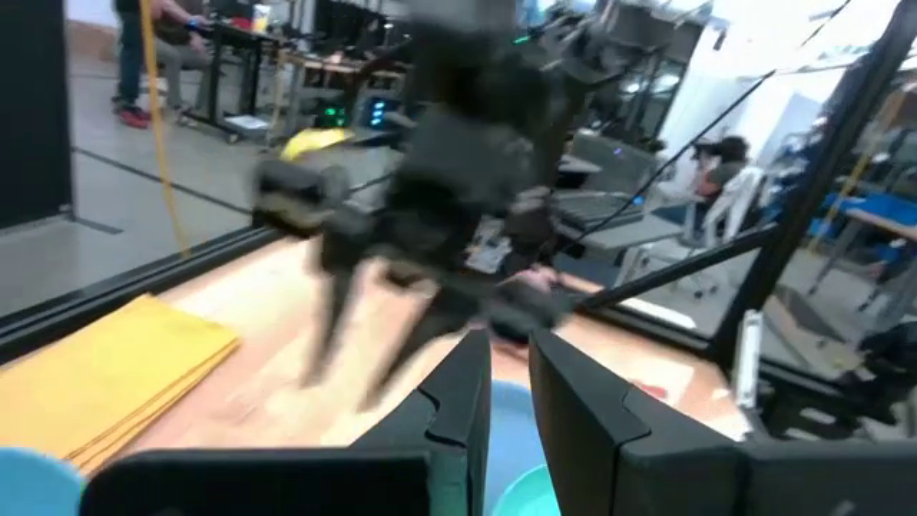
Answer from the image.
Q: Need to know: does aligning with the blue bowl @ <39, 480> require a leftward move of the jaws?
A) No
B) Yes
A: B) Yes
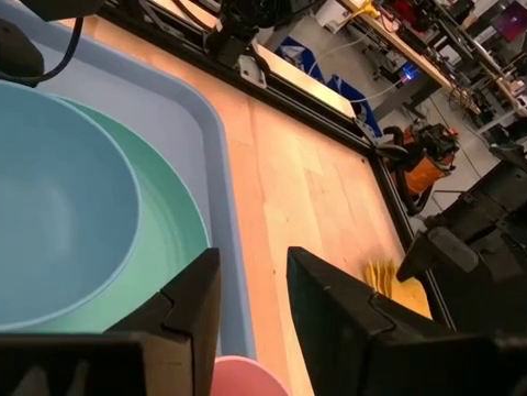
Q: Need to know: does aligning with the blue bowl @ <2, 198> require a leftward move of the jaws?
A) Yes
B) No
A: A) Yes
